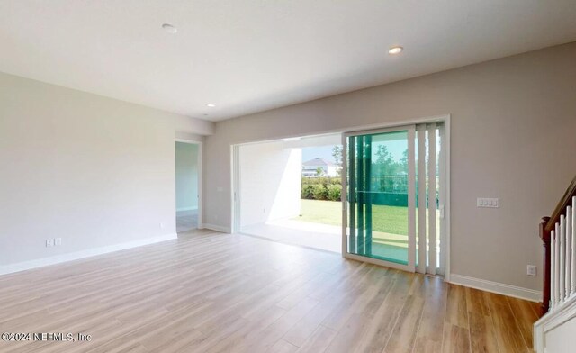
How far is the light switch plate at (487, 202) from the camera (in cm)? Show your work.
Opposite edges: (476, 203), (499, 203)
Real size ≈ 28.9 cm
Size in the image = 499 - 476 = 23 px
Focal length ≈ 240 px
Depth = focal length * real size / size in the image = 240 * 28.9 / 23 = 301.6 cm
